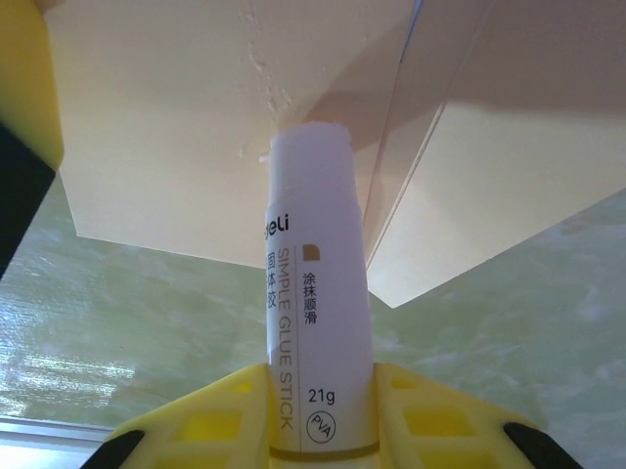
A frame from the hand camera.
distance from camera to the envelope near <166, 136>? I'd estimate 11.0 cm.
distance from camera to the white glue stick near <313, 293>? I'd estimate 8.3 cm.
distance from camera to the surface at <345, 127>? I'd estimate 10.8 cm.
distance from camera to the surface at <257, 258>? I'd estimate 14.6 cm.
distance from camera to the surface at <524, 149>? I'd estimate 11.2 cm.
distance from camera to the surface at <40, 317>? I'd estimate 18.4 cm.
